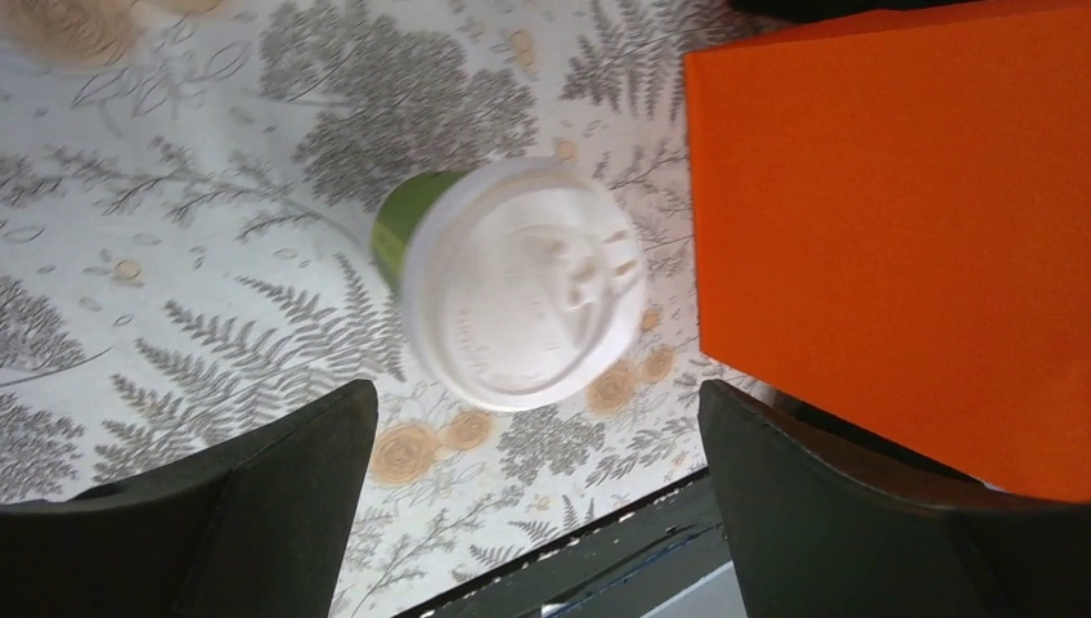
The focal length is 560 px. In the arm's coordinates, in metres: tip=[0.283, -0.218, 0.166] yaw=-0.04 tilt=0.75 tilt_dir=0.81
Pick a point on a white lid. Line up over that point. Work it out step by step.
White lid: at (524, 289)
Spot straight below the gripper: (480, 340)
Gap right in the picture ≈ 0.015 m
Gap up in the picture ≈ 0.015 m
Picture right, in the arm's axes = (cos(yaw), sin(yaw)) = (cos(-0.04), sin(-0.04)) = (0.999, -0.040)
Picture up, in the arm's axes = (-sin(yaw), cos(yaw)) = (0.040, 0.999)
Move = gap right × picture right + gap up × picture up = 0.015 × (0.999, -0.040) + 0.015 × (0.040, 0.999) = (0.016, 0.014) m
Target = tip + move = (0.283, -0.218) + (0.016, 0.014) = (0.299, -0.204) m
Length of the move = √(0.016² + 0.014²) = 0.021 m
Lined up to begin with (within 0.02 m)? 0.021 ≥ 0.02, so no
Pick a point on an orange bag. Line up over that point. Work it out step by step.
Orange bag: at (892, 125)
Spot straight below the gripper: (480, 340)
Gap right in the picture ≈ 0.193 m
Gap up in the picture ≈ 0.067 m
Picture right, in the arm's axes = (cos(yaw), sin(yaw)) = (cos(-0.04), sin(-0.04)) = (0.999, -0.040)
Picture up, in the arm's axes = (-sin(yaw), cos(yaw)) = (0.040, 0.999)
Move = gap right × picture right + gap up × picture up = 0.193 × (0.999, -0.040) + 0.067 × (0.040, 0.999) = (0.195, 0.059) m
Target = tip + move = (0.283, -0.218) + (0.195, 0.059) = (0.478, -0.159) m
Length of the move = √(0.195² + 0.059²) = 0.204 m
Lined up to begin with (within 0.02 m)? 0.204 ≥ 0.02, so no
